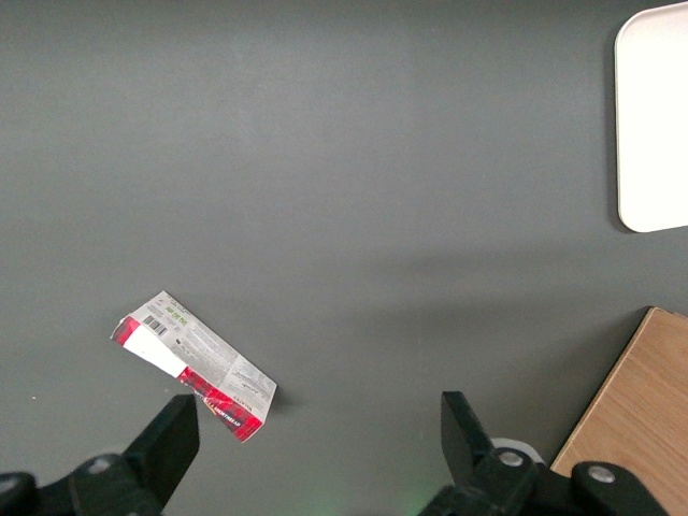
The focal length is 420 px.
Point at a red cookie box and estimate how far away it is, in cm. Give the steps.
Location: (195, 367)
Edges: (133, 311), (266, 416)
Size in pixels = √((266 - 133)² + (416 - 311)²) = 169 px
Physical size ≈ 21.3 cm
Distance = focal length · physical size / size in pixels = 420 · 21.3 / 169 = 52.9 cm
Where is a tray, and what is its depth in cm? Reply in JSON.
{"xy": [655, 119], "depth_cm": 51.6}
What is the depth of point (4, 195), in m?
0.56
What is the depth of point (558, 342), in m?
0.59
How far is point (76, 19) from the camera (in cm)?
50.3
